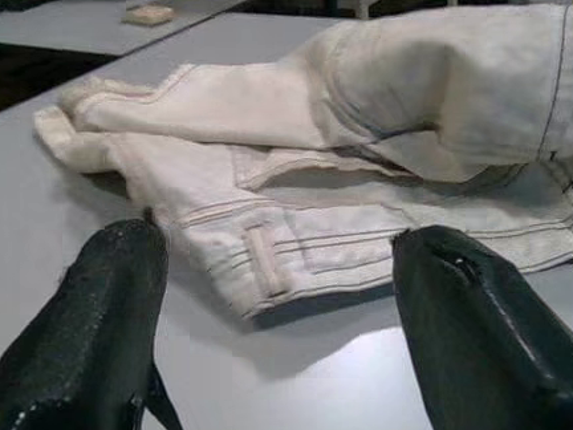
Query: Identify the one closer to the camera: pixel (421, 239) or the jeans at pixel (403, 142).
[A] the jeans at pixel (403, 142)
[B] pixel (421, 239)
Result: [B] pixel (421, 239)
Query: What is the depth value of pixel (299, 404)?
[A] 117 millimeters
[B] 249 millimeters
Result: [B] 249 millimeters
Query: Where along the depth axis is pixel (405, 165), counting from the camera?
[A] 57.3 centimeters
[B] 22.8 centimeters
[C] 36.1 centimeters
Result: [C] 36.1 centimeters
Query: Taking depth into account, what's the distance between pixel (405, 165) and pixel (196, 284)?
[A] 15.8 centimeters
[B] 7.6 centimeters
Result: [A] 15.8 centimeters
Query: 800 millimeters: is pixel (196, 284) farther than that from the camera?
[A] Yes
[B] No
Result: [B] No
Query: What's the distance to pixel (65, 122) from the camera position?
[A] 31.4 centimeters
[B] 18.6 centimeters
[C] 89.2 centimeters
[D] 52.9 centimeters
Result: [D] 52.9 centimeters
